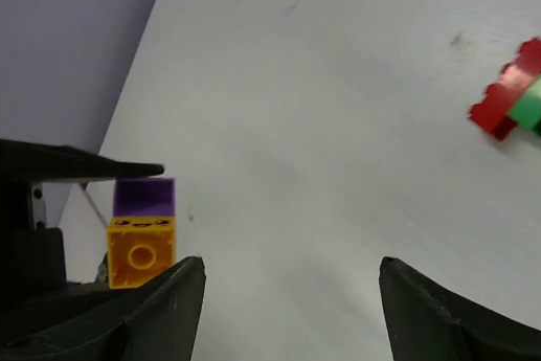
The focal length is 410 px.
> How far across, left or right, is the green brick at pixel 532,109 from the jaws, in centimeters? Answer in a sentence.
Laterally, the green brick at pixel 532,109 lies away from the gripper tips by 15.0 cm right.
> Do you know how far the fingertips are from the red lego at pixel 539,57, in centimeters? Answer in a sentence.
The Euclidean distance from the gripper fingertips to the red lego at pixel 539,57 is 22.0 cm.
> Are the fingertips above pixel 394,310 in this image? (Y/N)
Y.
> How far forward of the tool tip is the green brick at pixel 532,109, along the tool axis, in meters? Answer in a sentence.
Counting only the direction the gripper points, the green brick at pixel 532,109 is ahead of the jaw tips by 0.133 m.
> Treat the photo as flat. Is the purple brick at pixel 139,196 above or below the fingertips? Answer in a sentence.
In the photo, the purple brick at pixel 139,196 is above the fingertips.
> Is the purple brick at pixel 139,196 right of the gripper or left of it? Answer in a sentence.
The side of the gripper that the purple brick at pixel 139,196 is on is the left.
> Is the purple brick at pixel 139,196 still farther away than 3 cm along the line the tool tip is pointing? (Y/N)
Y.
